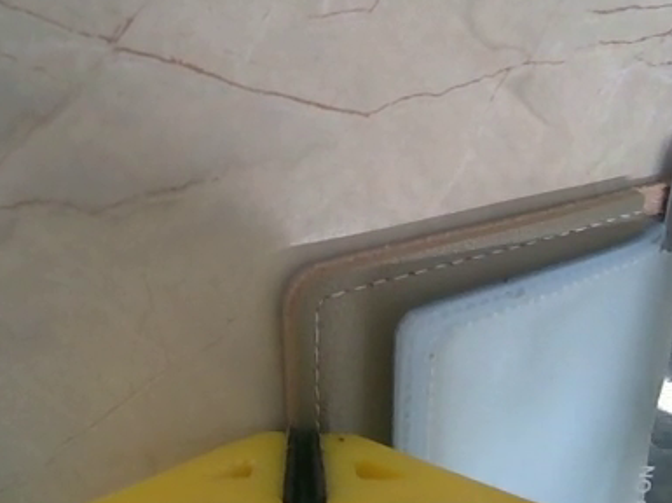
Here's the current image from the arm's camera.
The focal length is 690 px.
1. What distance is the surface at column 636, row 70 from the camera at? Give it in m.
0.099 m
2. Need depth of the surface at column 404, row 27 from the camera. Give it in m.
0.079 m
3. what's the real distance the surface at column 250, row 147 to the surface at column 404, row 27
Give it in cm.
2.3 cm
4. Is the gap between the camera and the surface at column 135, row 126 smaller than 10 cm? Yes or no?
Yes
